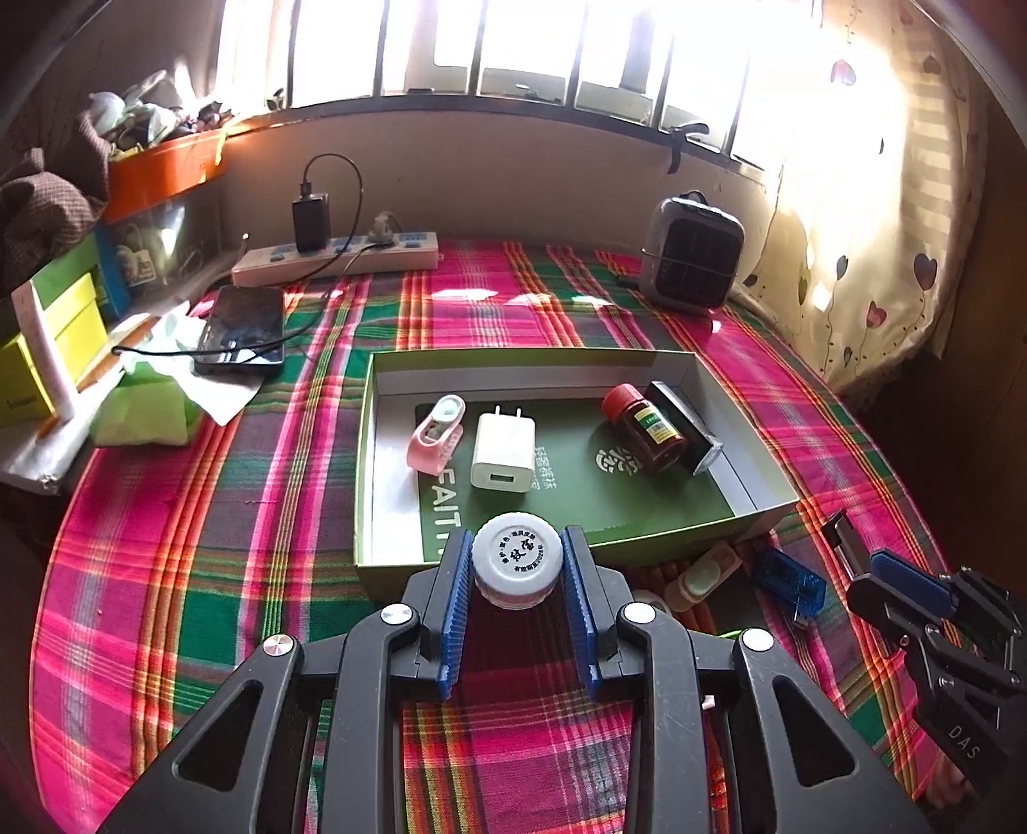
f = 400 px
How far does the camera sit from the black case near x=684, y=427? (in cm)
23.7 centimetres.

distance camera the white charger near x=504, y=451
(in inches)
8.1 inches.

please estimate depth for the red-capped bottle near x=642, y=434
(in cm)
22.5 centimetres.

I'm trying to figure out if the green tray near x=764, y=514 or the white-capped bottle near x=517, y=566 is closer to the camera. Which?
The white-capped bottle.

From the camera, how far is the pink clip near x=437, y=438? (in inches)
8.4 inches.

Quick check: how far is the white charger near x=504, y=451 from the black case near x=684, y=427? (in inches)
4.7 inches.

